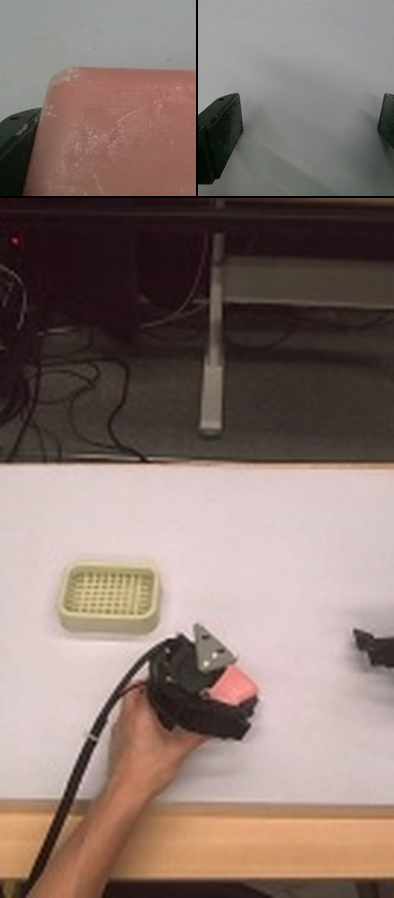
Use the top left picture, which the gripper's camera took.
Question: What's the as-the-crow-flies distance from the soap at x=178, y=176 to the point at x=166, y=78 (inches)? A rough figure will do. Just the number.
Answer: 1

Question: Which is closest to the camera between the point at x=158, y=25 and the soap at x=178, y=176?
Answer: soap at x=178, y=176

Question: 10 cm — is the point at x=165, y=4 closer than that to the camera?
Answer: No.

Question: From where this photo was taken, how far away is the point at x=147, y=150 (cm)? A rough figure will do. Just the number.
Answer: 7

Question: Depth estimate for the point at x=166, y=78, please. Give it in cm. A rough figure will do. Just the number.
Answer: 8

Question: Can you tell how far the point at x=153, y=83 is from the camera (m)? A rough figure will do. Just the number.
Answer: 0.08

